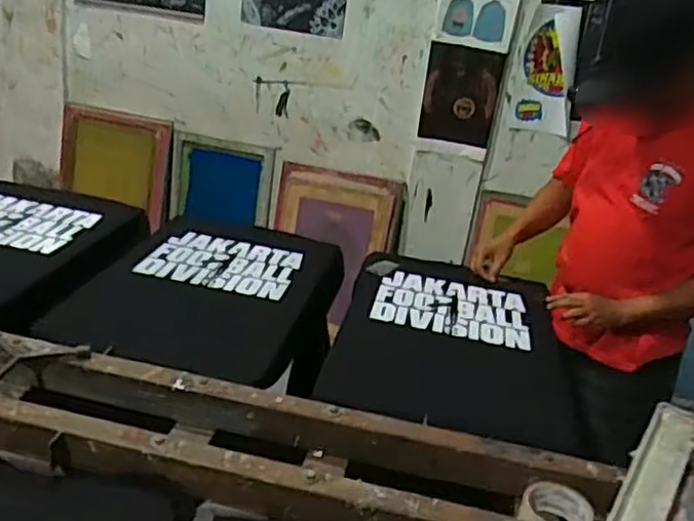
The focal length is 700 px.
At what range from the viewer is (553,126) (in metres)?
2.692

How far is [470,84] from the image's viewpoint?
2.732m

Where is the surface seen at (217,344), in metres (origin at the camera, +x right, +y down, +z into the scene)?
(-0.251, 0.161, 1.346)

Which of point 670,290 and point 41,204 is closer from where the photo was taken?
point 670,290

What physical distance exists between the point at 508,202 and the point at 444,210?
26.7cm

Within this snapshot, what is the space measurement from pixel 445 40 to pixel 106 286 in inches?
70.83

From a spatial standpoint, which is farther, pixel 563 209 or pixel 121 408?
pixel 563 209

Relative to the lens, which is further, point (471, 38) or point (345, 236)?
point (345, 236)

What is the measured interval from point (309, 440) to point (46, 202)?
102.2 cm

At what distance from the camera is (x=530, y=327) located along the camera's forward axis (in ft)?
4.441

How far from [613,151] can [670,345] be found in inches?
17.38

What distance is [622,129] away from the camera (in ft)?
4.885

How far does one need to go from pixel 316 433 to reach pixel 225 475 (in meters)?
0.158

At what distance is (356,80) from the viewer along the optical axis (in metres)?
2.879

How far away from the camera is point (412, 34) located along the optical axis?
2733mm

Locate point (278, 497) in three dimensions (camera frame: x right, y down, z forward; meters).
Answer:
(-0.084, 0.291, 0.856)

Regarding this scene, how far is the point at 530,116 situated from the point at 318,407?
2046mm

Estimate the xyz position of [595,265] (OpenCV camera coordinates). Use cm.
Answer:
(55.0, 1.0, 154.0)

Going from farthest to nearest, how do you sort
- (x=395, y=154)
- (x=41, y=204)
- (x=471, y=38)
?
(x=395, y=154)
(x=471, y=38)
(x=41, y=204)

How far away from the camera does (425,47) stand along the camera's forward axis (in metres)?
2.730

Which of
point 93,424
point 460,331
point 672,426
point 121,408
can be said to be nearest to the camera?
point 672,426

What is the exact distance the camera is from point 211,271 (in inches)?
56.49

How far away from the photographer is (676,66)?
1.361 m
